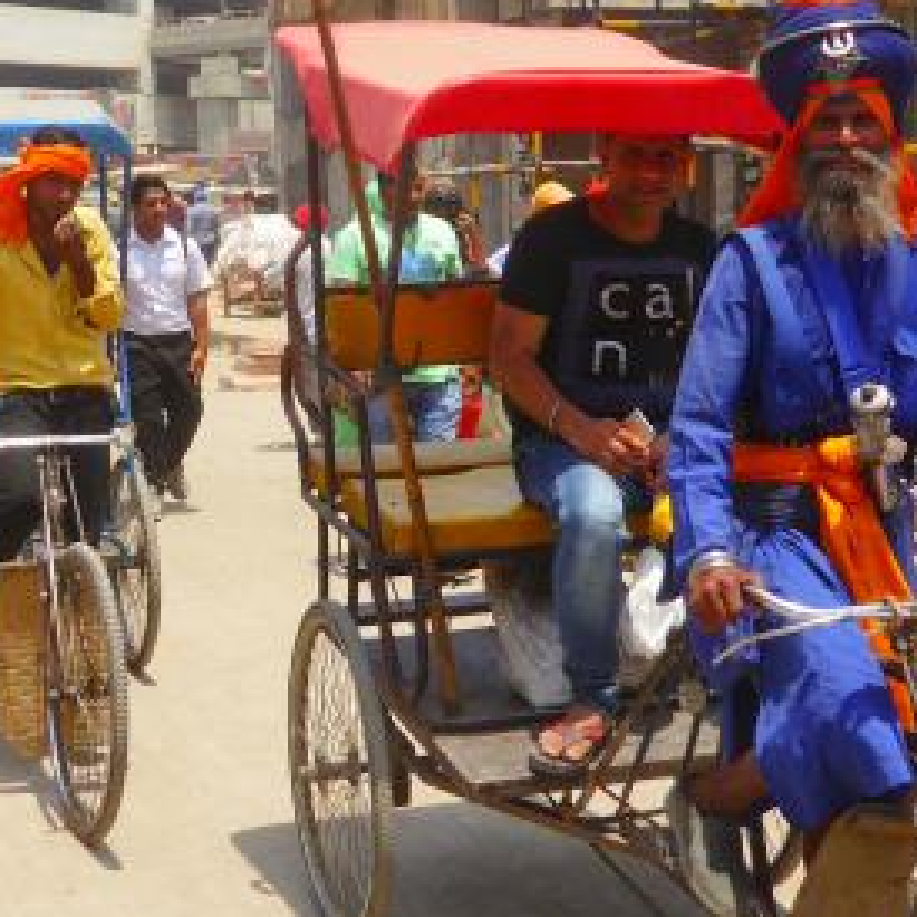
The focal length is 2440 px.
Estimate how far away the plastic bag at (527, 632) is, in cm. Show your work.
Edge pixels: (513, 556), (540, 711)
Actual size ≈ 35.4 cm
Size in the image = √((540 − 513)² + (711 − 556)²) = 157 px
Distance = focal length × actual size ÷ size in the image = 2440 × 35.4 ÷ 157 = 550.2 cm
